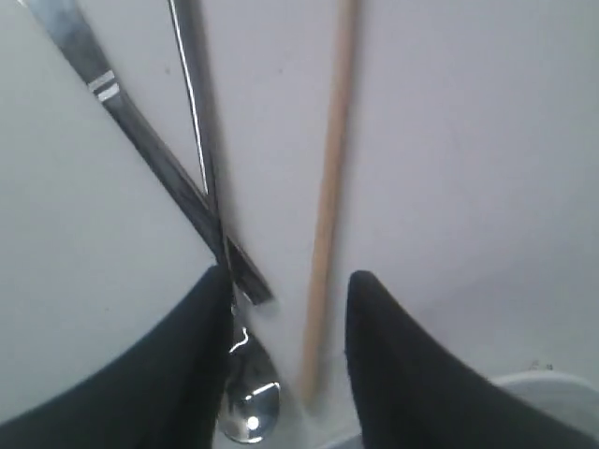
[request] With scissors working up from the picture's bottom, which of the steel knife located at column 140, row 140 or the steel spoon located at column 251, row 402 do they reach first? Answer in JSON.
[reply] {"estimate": "the steel spoon"}
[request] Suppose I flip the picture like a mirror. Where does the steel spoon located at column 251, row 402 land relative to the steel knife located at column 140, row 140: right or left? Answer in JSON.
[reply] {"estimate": "left"}
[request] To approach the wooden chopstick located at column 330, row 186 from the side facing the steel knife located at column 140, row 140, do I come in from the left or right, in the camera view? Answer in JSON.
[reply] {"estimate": "left"}
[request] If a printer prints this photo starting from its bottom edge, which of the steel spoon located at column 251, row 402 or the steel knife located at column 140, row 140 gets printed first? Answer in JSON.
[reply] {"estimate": "the steel spoon"}
